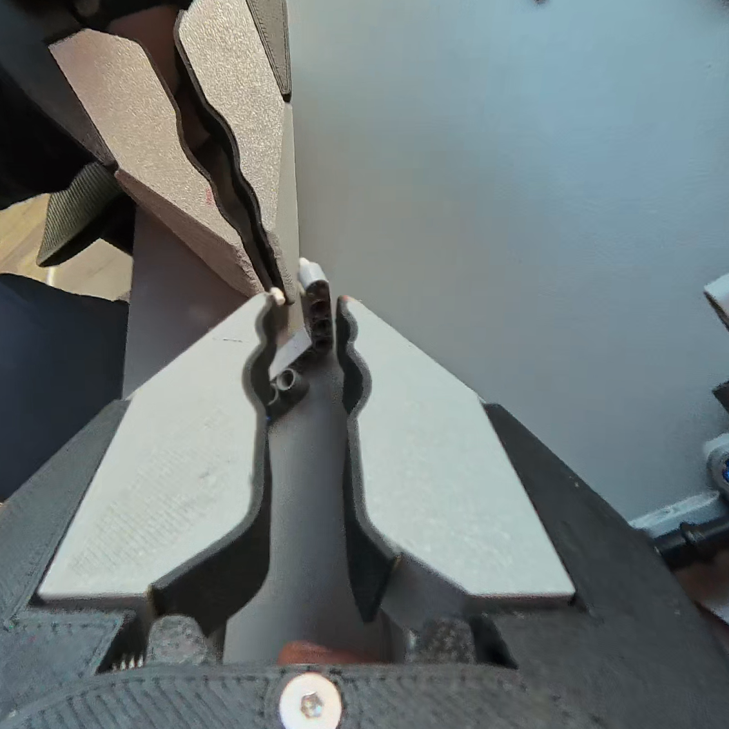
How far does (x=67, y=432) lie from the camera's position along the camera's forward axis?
0.919ft

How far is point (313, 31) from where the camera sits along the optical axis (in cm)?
21.8

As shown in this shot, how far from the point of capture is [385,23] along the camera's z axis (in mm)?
193

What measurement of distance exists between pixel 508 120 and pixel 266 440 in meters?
0.120

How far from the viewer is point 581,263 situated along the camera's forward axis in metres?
0.131

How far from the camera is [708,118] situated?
124 mm

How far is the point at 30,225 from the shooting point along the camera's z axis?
2230 mm

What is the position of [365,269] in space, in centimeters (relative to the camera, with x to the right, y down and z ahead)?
(-0.1, -3.1, 16.8)

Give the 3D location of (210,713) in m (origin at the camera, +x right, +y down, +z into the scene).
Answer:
(-0.015, 0.033, 0.049)

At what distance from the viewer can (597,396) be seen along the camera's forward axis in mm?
121

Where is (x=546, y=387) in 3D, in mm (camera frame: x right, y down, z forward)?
(42, 5, 128)

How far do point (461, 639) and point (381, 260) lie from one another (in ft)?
0.400

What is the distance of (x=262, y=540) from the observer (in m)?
0.073

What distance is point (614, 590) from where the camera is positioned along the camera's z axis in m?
0.069
